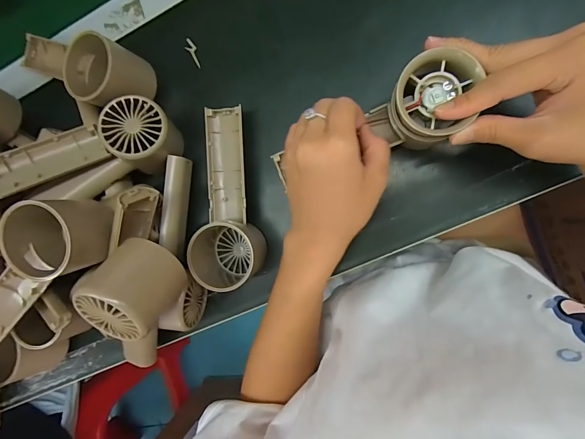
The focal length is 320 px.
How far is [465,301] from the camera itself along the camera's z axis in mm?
223

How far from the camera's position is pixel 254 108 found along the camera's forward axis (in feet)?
1.01

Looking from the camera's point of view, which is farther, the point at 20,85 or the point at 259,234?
the point at 20,85

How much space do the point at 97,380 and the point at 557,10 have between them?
41.96 inches

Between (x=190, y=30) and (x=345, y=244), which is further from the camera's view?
(x=190, y=30)

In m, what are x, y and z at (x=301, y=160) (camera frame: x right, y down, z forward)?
(0.007, -0.042, 0.223)

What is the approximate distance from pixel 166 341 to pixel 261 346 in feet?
0.34

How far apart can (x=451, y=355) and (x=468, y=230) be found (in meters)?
0.30

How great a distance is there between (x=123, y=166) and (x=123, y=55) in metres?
0.10

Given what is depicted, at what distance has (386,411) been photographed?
0.15m

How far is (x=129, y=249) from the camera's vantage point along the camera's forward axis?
23.9 cm

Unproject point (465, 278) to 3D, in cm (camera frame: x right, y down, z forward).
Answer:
(13.5, 4.6, 24.4)

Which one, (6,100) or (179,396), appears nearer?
(6,100)

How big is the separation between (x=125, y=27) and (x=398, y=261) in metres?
0.38

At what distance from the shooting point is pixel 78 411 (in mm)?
754

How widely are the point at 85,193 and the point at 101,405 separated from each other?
2.549ft

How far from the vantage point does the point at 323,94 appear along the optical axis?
0.994ft

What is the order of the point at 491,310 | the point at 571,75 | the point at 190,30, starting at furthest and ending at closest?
the point at 190,30
the point at 491,310
the point at 571,75

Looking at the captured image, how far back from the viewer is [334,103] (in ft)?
0.77

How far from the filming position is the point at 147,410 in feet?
4.16

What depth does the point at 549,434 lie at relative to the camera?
12.7 centimetres

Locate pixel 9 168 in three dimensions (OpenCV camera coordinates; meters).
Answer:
(-0.225, -0.041, 0.260)

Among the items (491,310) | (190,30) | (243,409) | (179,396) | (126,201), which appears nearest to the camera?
(491,310)
